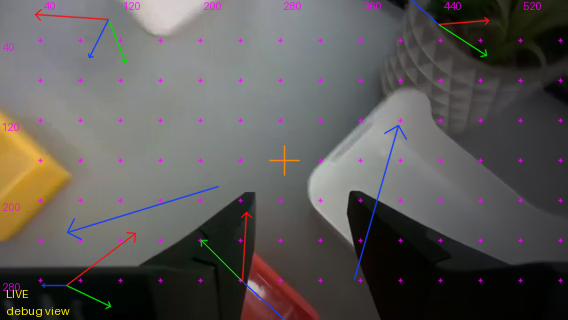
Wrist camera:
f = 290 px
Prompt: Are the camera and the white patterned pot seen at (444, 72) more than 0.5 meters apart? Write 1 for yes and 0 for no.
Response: 0

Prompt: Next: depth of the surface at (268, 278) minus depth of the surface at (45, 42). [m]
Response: -0.145 meters.

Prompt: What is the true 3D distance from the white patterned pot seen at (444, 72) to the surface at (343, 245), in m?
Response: 0.183 meters.

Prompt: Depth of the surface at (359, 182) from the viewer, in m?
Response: 0.302 meters.

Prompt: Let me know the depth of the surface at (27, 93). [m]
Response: 0.366 meters.

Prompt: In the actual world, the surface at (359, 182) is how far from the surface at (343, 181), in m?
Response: 0.017 meters.

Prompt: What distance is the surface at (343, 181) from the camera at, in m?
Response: 0.302 meters.

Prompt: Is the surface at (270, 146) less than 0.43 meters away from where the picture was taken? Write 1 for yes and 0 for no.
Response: 1

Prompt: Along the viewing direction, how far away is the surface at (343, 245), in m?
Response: 0.290 meters.

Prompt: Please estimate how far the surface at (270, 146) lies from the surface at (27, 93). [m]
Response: 0.325 meters.

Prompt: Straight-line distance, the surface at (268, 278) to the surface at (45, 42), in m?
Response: 0.427 meters.

